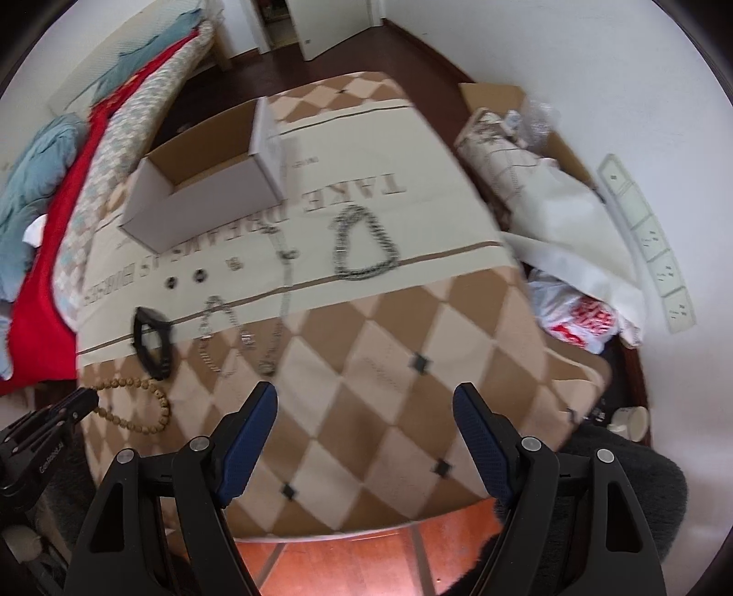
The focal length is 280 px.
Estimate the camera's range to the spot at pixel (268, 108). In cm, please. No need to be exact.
25cm
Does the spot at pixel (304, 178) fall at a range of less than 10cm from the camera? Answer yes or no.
No
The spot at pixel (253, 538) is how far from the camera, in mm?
178mm
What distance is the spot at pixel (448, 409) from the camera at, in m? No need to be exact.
0.19m
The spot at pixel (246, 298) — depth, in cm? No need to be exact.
24cm
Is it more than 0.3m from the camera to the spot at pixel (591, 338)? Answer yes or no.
Yes
